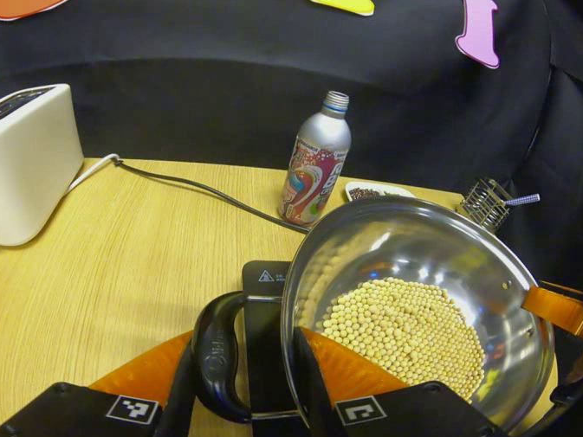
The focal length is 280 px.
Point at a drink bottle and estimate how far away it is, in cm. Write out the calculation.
Position in the image: (317, 162)
Endpoints: (293, 149), (342, 167)
Span in the image = √((342 − 293)² + (167 − 149)²) = 52 px
Actual span ≈ 5.6 cm
Distance = focal length × actual span / span in the image = 280 × 5.6 / 52 = 30.2 cm
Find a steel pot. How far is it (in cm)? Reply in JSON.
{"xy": [422, 300], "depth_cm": 21.5}
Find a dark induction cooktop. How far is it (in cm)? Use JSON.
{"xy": [265, 284], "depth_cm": 20.8}
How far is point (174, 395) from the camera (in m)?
0.081
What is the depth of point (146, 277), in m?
0.256
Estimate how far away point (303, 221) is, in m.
0.338
